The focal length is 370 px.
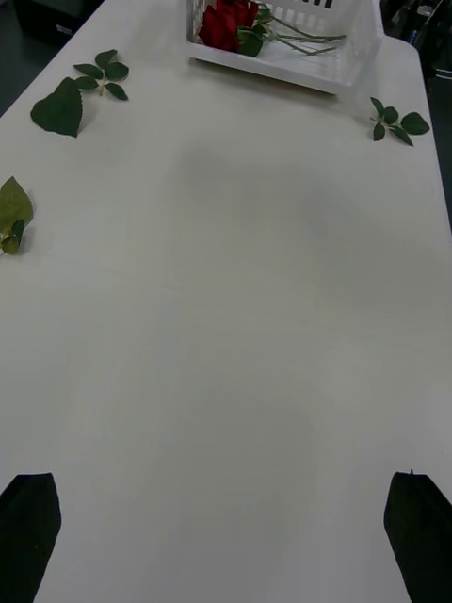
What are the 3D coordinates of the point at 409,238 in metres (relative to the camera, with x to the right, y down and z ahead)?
(0.285, -0.097, 0.565)

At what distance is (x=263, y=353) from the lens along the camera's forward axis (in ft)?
1.41

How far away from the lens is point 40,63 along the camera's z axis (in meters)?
1.90

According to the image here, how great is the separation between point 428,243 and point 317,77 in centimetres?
37.8

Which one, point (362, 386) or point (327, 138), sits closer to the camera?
point (362, 386)

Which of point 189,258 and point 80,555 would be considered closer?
point 80,555

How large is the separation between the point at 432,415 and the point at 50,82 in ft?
2.49

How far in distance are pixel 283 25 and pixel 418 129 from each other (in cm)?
39.9

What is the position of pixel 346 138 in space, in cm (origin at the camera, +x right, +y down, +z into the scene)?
(22.4, -30.0, 67.2)

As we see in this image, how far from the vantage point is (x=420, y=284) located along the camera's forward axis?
52.3 centimetres

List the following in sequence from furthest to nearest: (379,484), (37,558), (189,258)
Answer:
(189,258), (379,484), (37,558)

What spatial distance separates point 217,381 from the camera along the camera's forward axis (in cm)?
40.4

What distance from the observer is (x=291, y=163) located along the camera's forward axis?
61.0cm

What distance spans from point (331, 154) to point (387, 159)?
10.8 centimetres

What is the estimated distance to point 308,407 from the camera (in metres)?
0.41

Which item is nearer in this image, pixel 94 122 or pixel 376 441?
pixel 376 441

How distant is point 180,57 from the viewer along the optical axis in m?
0.72

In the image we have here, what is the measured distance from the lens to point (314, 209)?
56.3cm

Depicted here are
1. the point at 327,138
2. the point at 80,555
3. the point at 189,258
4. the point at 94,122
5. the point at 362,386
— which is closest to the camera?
the point at 80,555

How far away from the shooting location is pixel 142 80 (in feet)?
2.17

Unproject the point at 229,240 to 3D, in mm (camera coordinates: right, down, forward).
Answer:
(7, -83, 505)

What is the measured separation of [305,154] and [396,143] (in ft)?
0.67

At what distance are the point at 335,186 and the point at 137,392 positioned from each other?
44.7cm
